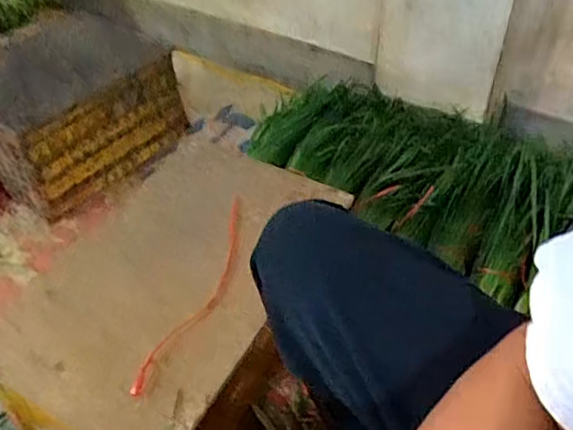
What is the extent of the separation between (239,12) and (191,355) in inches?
44.91

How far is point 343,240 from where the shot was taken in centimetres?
52.6

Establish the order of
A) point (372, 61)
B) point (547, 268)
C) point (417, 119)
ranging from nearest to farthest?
point (547, 268), point (417, 119), point (372, 61)

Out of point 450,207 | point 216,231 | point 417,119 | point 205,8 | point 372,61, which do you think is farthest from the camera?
point 205,8

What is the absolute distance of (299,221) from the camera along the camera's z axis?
0.541 meters

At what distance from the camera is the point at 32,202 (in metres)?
1.193

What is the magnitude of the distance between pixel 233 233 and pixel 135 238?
0.440 ft

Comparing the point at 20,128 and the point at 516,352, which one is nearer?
the point at 516,352

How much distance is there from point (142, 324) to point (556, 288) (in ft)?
1.563

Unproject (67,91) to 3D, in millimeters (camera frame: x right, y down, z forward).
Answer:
(-454, -256, 1165)

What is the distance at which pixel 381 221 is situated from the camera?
1037mm

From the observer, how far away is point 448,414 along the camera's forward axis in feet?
1.207

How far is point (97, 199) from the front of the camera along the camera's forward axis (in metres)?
1.236

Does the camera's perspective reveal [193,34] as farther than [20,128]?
Yes

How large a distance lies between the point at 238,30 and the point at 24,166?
72.1 centimetres

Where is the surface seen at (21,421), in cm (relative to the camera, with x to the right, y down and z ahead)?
(-32.2, 25.0, 68.3)

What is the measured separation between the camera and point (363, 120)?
3.854ft

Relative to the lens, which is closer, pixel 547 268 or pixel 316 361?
pixel 547 268

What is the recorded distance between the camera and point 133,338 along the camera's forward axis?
2.151ft

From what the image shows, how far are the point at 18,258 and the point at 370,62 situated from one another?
0.915 meters

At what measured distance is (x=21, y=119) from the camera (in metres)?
1.058

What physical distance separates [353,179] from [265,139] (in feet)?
0.708

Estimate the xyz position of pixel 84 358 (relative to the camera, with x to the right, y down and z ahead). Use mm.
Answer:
(-228, 162, 635)
